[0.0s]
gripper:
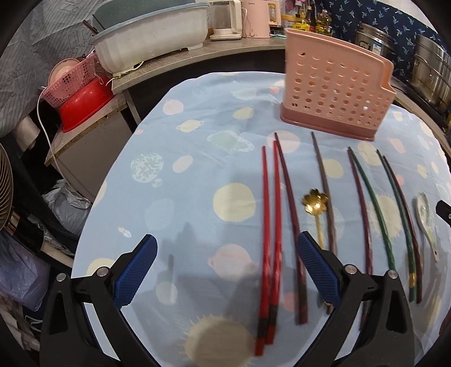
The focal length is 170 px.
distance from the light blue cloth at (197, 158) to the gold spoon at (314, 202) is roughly 6.0 inches
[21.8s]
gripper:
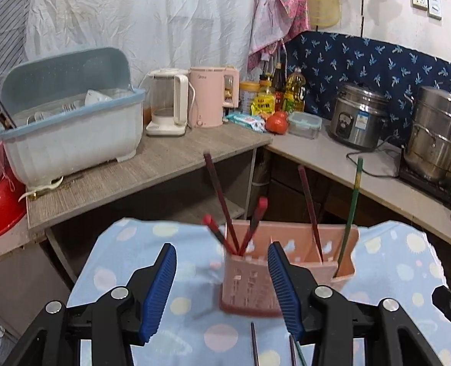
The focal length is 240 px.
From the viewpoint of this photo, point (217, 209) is 40.4 inches away.
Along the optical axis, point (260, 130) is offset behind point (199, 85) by 5.5 inches.
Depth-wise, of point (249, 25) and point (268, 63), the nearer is point (249, 25).
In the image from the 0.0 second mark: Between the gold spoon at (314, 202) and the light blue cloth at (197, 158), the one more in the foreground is the gold spoon.
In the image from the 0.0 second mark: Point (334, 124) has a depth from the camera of 8.8 inches.
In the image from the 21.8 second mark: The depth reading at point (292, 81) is 40.8 inches.
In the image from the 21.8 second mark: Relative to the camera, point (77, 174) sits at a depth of 21.1 inches.
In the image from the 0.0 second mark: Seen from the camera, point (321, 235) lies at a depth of 6.0 inches.
